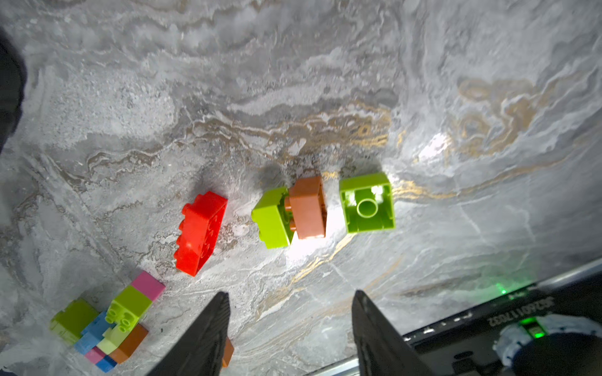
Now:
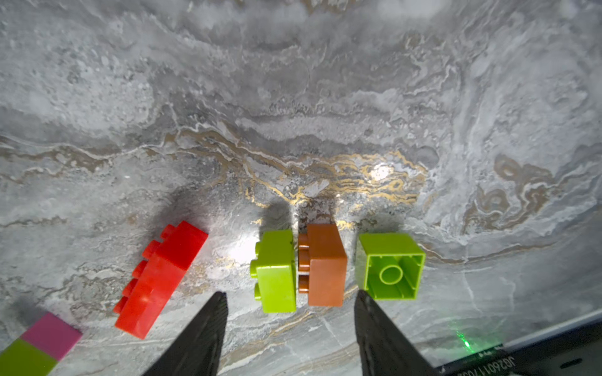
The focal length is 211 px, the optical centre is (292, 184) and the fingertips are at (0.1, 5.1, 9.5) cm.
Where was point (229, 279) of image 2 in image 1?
[250, 234]
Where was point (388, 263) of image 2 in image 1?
[362, 197]
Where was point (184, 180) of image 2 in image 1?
[203, 160]
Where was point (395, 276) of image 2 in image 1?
[371, 209]
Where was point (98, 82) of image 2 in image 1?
[143, 103]
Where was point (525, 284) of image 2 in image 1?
[541, 211]
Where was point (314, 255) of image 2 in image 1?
[291, 196]
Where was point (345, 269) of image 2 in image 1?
[323, 207]
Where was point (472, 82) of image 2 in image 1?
[409, 19]
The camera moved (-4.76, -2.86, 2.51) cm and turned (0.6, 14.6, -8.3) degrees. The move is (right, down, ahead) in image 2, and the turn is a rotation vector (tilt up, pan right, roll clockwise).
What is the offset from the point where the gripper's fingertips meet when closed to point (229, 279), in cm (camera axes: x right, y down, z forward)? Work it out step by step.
Same point in image 1: (250, 234)
Lens distortion: small
Corrected for the turn = (250, 234) rotated by (-0.6, -14.6, 8.3) degrees = (182, 230)
Shift in y = 230 - 279 = -49 px
Pixels from centre = 230 - 184 = 46 px
Depth = (focal length * move down - pixels from centre * move ahead) / shift = (211 * (-2.86) - 46 * 2.51) / (-49) = (-603.46 - 115.46) / (-49) = -718.92 / (-49) = 14.7 cm
Right of the camera ≈ -4.4 cm
Down from the camera ≈ 6.2 cm
Offset = (right, down, depth) - fingertips = (-4.4, 6.2, 14.7) - (0.1, 5.1, 9.5) = (-4.5, 1.1, 5.2) cm
Between the fingers? no
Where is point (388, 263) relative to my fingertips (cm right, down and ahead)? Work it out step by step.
Same point in image 1: (362, 197)
Lens distortion: small
Corrected for the turn = (362, 197) rotated by (-0.6, -14.6, 8.3) degrees = (303, 204)
Shift in x = 303 - 388 = -85 px
Pixels from centre = 303 - 292 = 11 px
Depth = (focal length * move right - pixels from centre * move ahead) / shift = (211 * (-4.76) - 11 * 2.51) / (-85) = (-1004.36 - 27.61) / (-85) = -1031.97 / (-85) = 12.1 cm
Right of the camera ≈ 5.6 cm
Down from the camera ≈ 4.2 cm
Offset = (right, down, depth) - fingertips = (5.6, 4.2, 12.1) - (0.1, 5.1, 9.5) = (5.5, -0.9, 2.6) cm
Between the fingers? no
